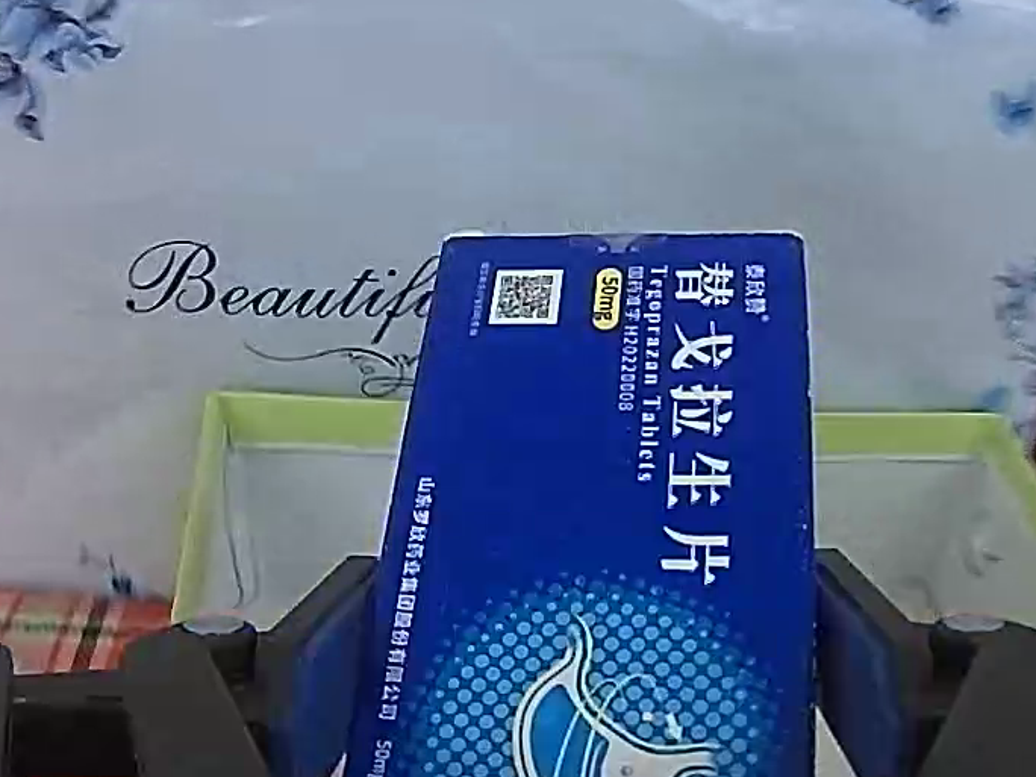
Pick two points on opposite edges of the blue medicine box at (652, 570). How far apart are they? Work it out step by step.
Actual size: about 5.1 cm
Opposite edges: (382, 570), (814, 570)
Size in pixels = 814 - 382 = 432 px
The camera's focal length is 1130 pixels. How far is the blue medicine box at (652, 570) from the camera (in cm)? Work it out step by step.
Distance = focal length * actual size / size in pixels = 1130 * 5.1 / 432 = 13.3 cm
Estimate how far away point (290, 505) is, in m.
0.371
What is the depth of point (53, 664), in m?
0.350
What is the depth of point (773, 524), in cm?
13.2
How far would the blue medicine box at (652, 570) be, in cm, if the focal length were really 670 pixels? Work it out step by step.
Distance = focal length * actual size / size in pixels = 670 * 5.1 / 432 = 7.9 cm
